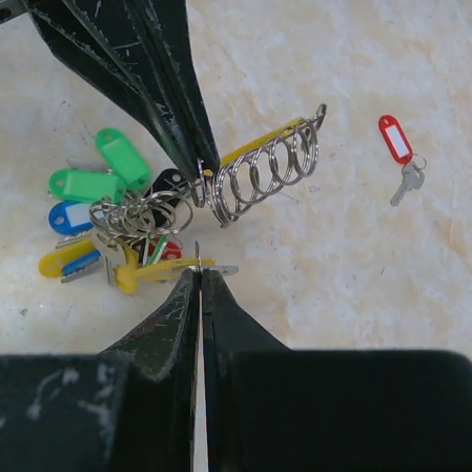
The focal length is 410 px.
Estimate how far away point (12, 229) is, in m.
0.250
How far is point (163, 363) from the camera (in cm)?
7.0
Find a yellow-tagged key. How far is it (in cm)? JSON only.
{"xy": [54, 261], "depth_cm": 24.2}
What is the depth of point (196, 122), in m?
0.139
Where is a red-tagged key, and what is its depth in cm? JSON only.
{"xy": [397, 143], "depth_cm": 37.7}
